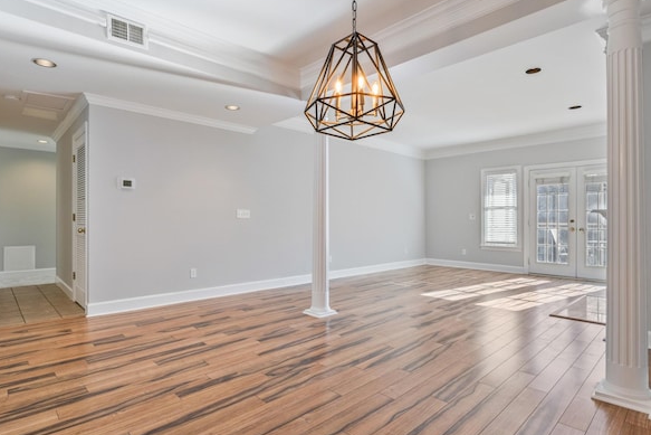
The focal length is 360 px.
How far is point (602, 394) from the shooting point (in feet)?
7.73

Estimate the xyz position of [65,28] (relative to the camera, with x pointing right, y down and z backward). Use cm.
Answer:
(-200, -145, -273)

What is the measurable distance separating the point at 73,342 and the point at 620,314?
436 cm

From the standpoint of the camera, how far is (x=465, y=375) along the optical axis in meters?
2.70

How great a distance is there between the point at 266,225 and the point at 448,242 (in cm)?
496

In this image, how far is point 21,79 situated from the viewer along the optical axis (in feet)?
11.9

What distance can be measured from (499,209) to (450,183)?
1.29 m

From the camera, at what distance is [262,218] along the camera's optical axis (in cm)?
593

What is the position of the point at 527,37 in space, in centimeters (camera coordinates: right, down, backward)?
(157, -140, -289)

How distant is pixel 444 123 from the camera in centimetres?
662

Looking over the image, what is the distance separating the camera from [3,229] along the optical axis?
682 cm

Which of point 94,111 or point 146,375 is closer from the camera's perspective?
point 146,375

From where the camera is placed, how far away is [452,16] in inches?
118

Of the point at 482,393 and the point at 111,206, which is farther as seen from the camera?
the point at 111,206

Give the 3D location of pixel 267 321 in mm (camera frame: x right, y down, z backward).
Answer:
(-662, 1180, -4063)

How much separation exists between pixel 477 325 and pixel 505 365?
1.08 metres

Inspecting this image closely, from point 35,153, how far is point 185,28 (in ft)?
19.6

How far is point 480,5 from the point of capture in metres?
2.82

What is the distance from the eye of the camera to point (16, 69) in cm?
337

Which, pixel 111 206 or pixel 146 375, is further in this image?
pixel 111 206

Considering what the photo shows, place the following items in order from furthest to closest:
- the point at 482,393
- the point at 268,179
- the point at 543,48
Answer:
the point at 268,179 > the point at 543,48 > the point at 482,393

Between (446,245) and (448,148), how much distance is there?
2.35m

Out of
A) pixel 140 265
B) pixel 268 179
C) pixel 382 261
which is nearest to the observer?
pixel 140 265
